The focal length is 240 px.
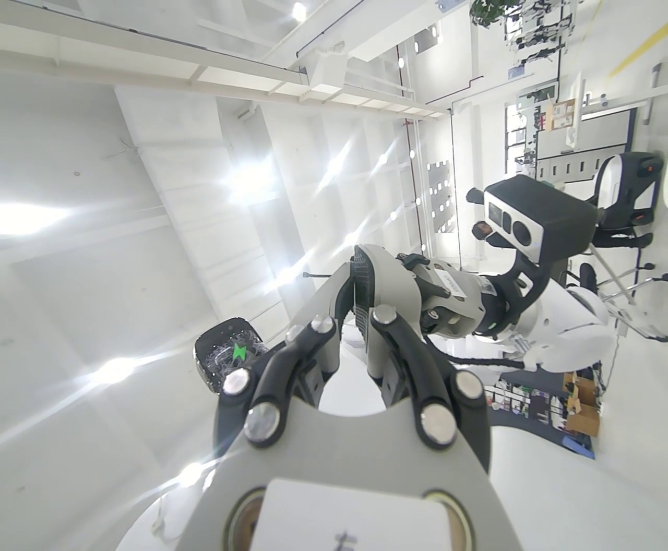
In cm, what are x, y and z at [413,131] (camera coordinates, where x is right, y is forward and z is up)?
(185.1, 720.6, 393.7)

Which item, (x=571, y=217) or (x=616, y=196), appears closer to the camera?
(x=571, y=217)

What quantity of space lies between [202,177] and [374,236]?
14.322ft

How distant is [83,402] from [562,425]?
7549 millimetres

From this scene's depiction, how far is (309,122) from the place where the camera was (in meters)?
5.499

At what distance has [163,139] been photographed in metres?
4.040

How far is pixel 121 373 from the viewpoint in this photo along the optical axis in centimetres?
402.1

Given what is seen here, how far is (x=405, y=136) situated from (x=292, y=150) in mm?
3826

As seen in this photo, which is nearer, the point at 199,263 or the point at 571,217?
the point at 571,217

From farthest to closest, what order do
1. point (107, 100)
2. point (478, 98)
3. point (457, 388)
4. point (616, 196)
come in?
point (478, 98) > point (107, 100) > point (616, 196) > point (457, 388)

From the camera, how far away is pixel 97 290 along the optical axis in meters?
3.849

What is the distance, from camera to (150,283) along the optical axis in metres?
4.303

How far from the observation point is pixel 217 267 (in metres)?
5.021

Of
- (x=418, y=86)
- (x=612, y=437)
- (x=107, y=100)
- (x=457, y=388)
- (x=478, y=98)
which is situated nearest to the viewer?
(x=457, y=388)

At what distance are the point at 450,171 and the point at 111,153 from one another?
24.680ft

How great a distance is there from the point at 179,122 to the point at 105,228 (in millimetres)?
2200

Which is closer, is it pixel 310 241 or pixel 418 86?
pixel 310 241

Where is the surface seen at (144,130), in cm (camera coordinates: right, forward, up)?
(-349.7, 387.8, 212.6)

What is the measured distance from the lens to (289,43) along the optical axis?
4.586 metres

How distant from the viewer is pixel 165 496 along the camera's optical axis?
346mm

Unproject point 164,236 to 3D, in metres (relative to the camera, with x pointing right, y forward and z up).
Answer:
(-3.609, 4.410, 0.411)

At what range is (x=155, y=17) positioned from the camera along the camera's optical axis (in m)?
3.464

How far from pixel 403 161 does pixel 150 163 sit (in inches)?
243.90
